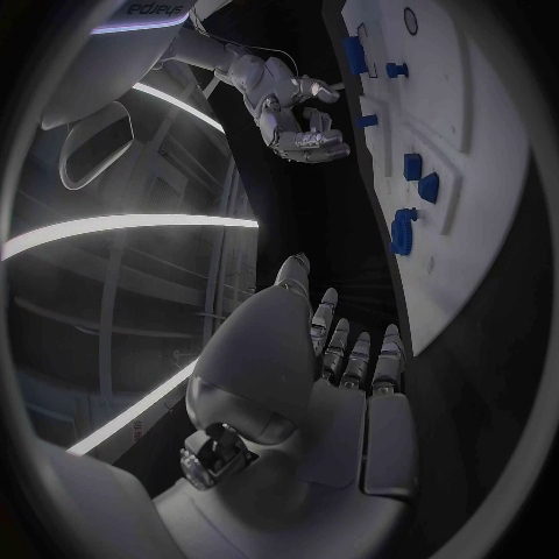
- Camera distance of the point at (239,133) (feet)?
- Close to 4.1 feet.
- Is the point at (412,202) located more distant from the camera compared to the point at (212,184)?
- No.
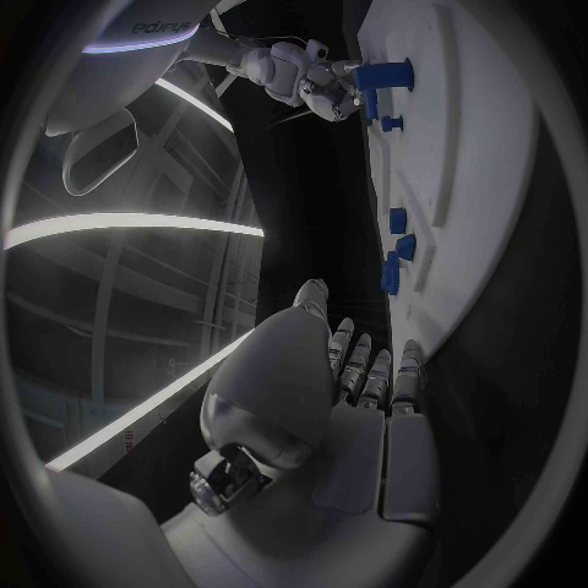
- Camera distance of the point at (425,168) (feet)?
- Close to 0.3 feet.
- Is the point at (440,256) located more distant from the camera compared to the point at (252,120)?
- No.
